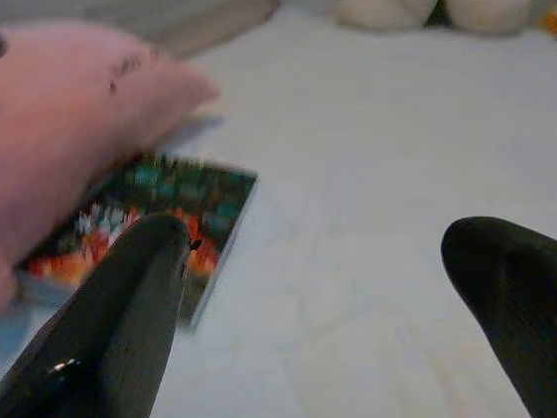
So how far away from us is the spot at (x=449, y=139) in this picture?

~53.1 centimetres

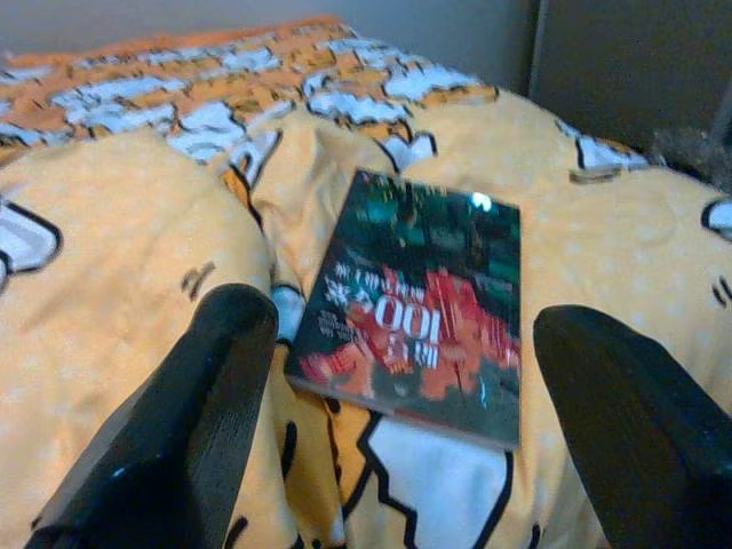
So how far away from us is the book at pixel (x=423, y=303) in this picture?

~31.1 centimetres

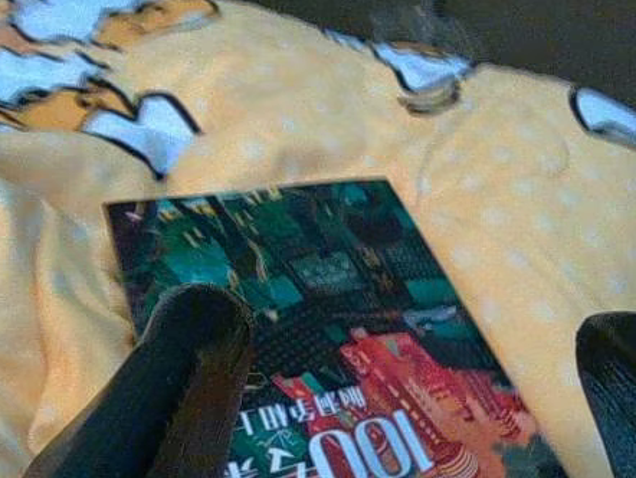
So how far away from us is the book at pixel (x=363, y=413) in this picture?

~21.2 centimetres

